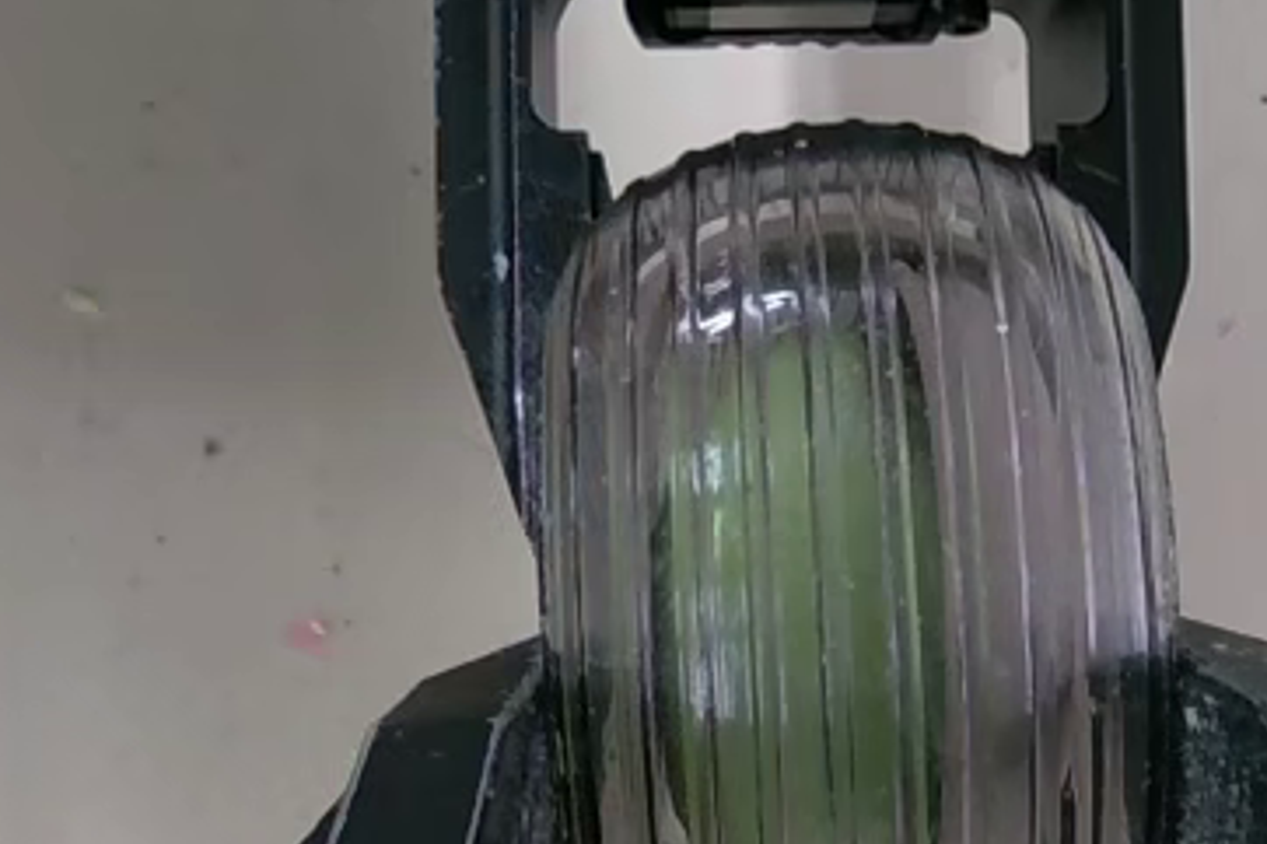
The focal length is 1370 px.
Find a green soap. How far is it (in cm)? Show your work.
Pixel: (799, 576)
Edge pixels: (652, 633), (943, 633)
Apparent size = 943 - 652 = 291 px
Real size: about 1.9 cm
Depth = focal length * real size / apparent size = 1370 * 1.9 / 291 = 8.9 cm
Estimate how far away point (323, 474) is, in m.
0.189
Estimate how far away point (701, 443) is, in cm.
8.8
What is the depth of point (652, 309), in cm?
9.3
